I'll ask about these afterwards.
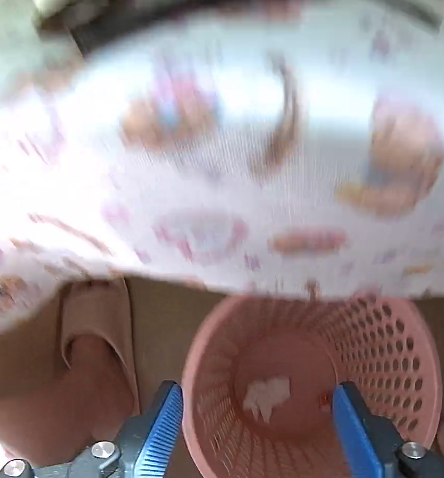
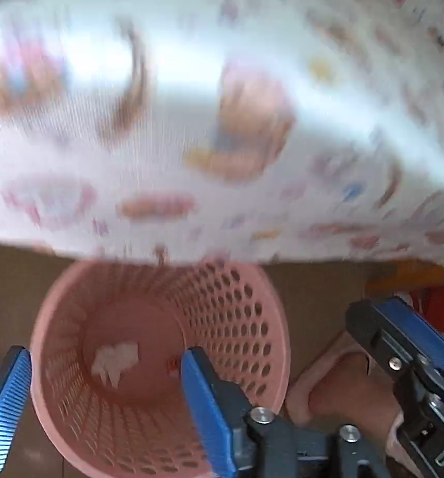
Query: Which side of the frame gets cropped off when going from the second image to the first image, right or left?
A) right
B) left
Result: A) right
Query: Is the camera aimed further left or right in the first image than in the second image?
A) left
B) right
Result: A) left
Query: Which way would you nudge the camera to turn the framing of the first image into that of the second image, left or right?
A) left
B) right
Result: B) right
